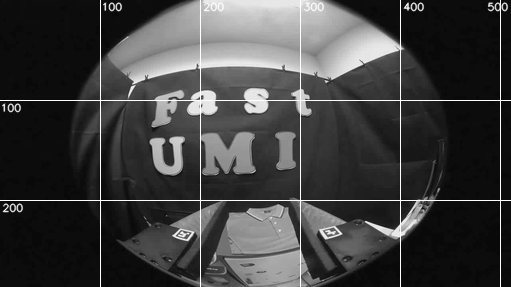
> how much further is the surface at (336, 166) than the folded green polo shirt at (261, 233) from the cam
69.9 cm
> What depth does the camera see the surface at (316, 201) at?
101.4 cm
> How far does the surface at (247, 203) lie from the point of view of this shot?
90.4 cm
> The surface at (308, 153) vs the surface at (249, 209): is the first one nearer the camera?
No
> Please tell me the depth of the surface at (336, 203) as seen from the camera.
103.6 cm
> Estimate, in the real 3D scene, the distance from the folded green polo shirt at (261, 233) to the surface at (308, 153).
81.5 cm
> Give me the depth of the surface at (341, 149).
106.8 cm
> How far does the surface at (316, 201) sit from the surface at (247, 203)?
62.4 cm
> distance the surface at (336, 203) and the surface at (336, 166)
44.3 cm
